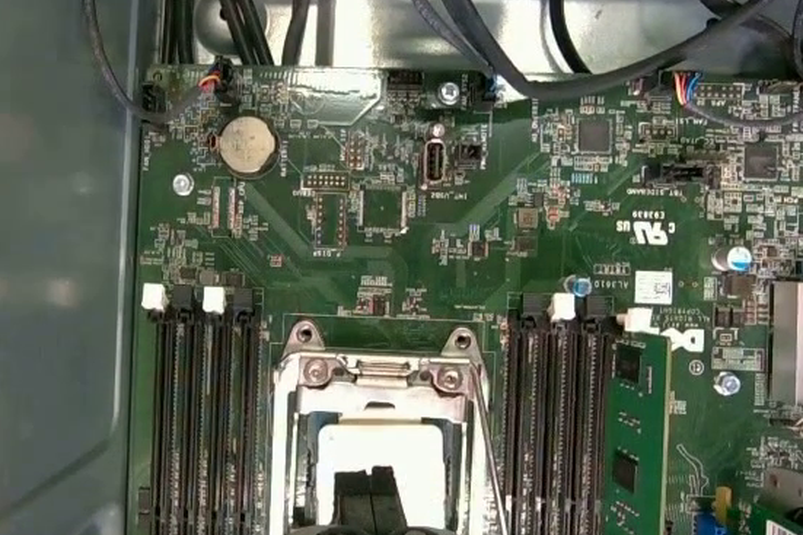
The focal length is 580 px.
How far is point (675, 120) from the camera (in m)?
0.20
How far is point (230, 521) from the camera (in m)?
0.20
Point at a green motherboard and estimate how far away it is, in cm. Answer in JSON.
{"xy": [392, 209], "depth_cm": 20.6}
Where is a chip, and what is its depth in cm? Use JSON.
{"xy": [762, 155], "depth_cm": 20.1}
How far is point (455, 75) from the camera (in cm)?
20.6
